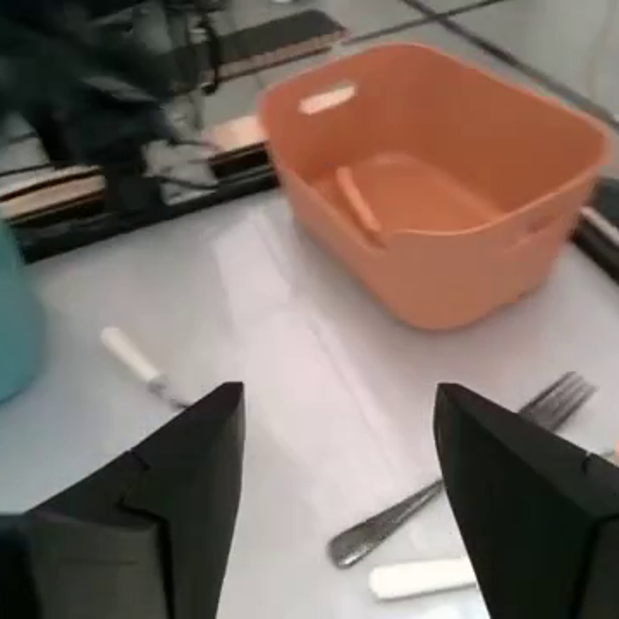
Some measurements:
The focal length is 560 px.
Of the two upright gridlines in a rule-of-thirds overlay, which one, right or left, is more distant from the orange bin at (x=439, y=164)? left
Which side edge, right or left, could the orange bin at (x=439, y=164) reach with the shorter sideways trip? right
